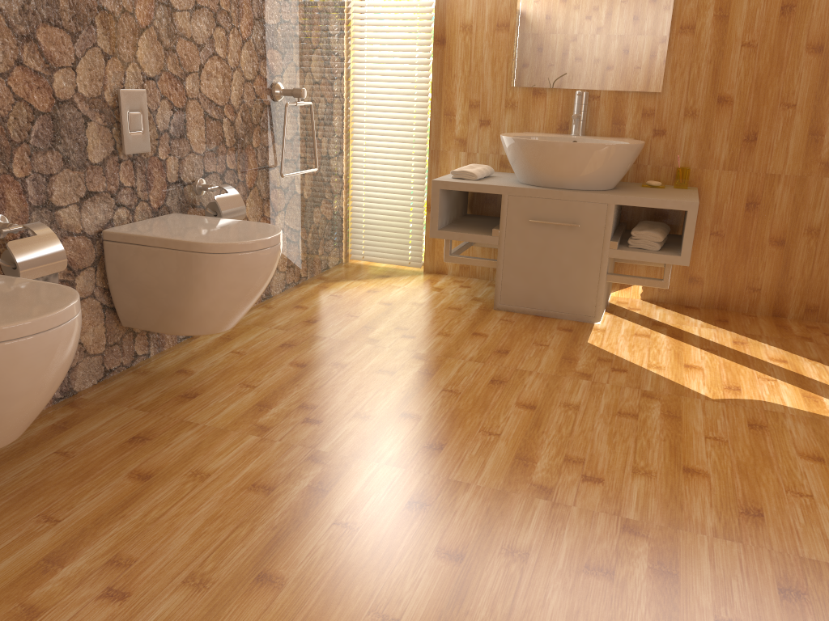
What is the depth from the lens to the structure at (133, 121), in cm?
231.7
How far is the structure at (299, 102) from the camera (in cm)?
313.8
